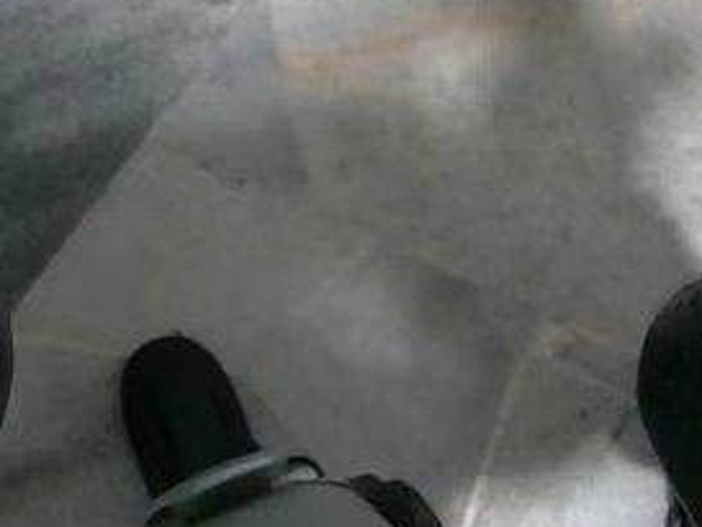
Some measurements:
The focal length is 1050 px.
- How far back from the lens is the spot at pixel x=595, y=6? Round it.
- 69 centimeters
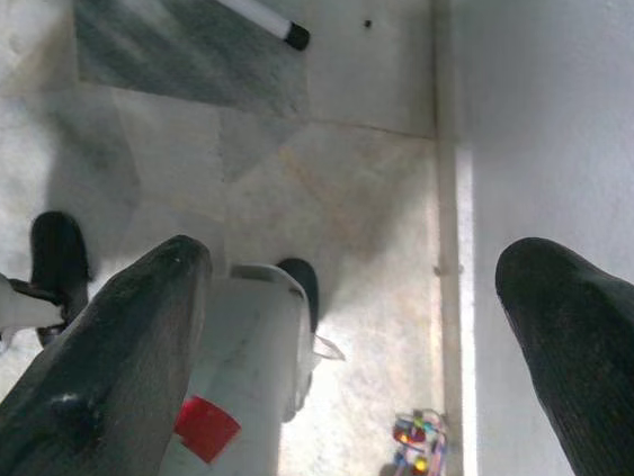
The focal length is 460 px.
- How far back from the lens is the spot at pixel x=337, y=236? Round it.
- 63 centimeters
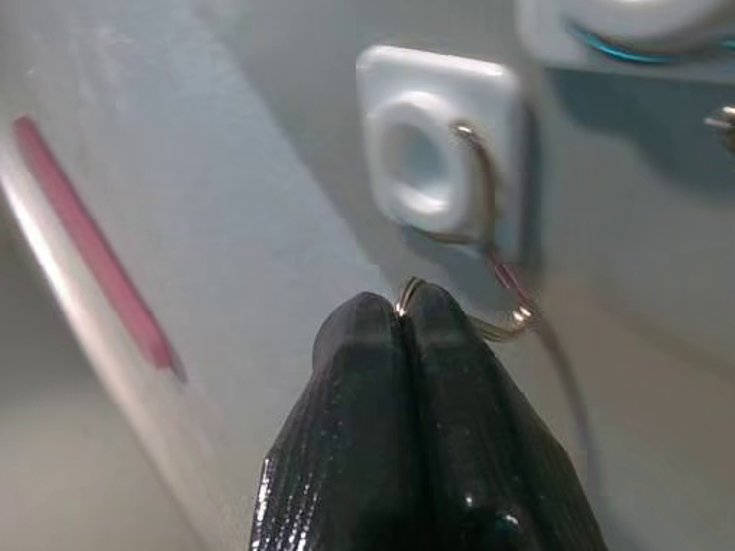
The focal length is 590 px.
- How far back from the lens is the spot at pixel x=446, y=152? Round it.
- 11 centimeters
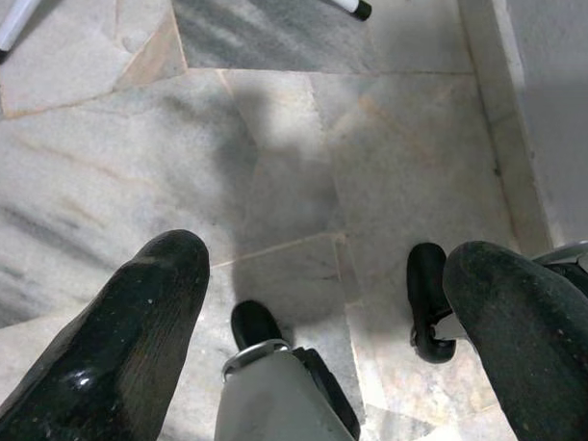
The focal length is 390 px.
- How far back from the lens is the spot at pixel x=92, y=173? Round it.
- 63 centimeters
